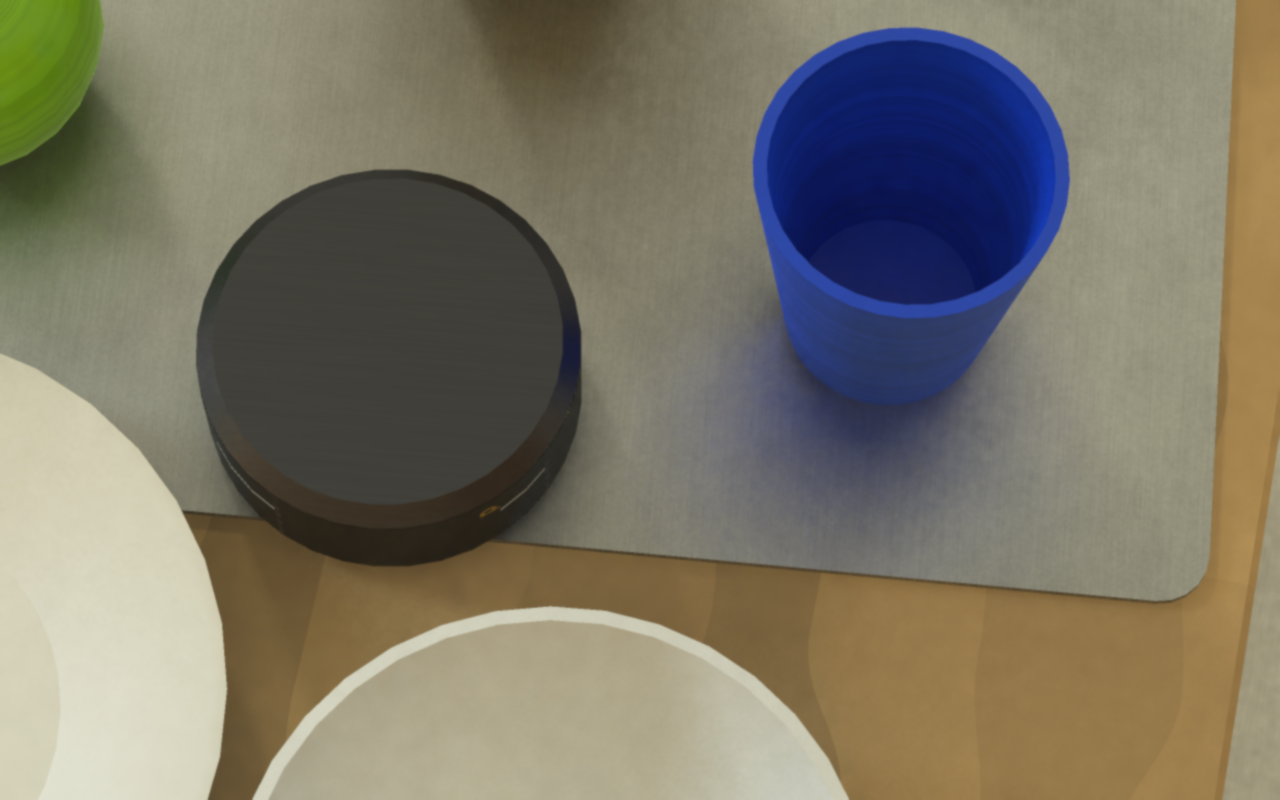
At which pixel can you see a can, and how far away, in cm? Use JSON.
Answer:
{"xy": [390, 367], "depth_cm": 88.5}

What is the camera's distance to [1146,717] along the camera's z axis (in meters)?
0.898

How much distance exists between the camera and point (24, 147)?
910 mm

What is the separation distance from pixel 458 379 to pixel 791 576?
0.089 m

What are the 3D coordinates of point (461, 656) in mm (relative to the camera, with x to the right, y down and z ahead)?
(-38, 55, 871)

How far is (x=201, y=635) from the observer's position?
881mm

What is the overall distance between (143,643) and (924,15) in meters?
0.238

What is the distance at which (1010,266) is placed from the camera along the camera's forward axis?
35.04 inches

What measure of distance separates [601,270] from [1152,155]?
132mm

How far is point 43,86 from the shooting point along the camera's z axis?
898 mm

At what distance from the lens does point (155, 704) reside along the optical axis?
2.887 feet

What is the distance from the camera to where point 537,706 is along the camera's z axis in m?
0.882

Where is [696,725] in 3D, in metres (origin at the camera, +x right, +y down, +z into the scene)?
(0.012, 0.071, 0.876)

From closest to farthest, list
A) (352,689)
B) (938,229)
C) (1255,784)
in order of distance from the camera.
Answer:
(352,689) → (938,229) → (1255,784)

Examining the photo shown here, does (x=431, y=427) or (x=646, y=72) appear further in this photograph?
(x=646, y=72)

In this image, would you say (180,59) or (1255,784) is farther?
(1255,784)

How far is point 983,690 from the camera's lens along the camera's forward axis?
899 mm

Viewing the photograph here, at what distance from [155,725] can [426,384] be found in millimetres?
95
